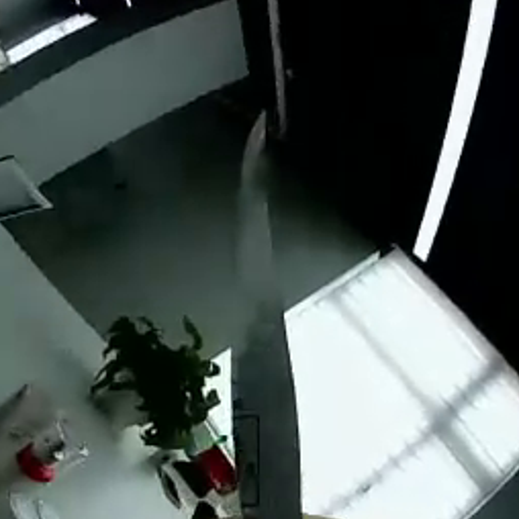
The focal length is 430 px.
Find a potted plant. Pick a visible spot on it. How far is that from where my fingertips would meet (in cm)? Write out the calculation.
Where the fingertips would meet: pixel (243, 483), depth ≈ 12.4 cm
Potted plant: pixel (150, 379), depth ≈ 105.0 cm
Ahead = object depth - fingertip depth = 105.0 - 12.4 = 92.6 cm
Right of the fingertips ≈ -25.2 cm
Down from the fingertips ≈ 10.5 cm
Distance = √(ahead² + right² + down²) = √(92.6² + (-25.2)² + 10.5²) = 96.5 cm
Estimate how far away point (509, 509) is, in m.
2.123
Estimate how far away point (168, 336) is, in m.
2.852
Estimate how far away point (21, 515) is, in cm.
24.1
